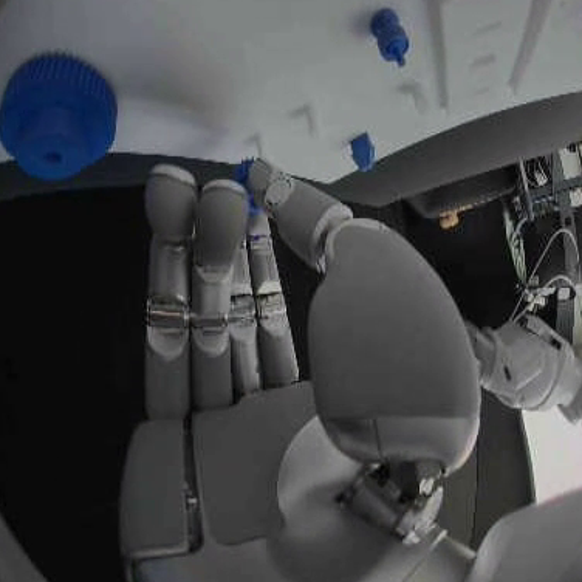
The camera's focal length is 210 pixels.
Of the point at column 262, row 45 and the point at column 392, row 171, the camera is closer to the point at column 262, row 45.
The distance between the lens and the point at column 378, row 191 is 0.409 meters.
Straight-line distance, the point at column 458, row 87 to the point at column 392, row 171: 0.212 meters.
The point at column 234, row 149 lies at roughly 0.142 meters from the camera.
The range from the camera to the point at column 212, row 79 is 0.075 meters.
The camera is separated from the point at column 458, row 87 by 0.088 meters.
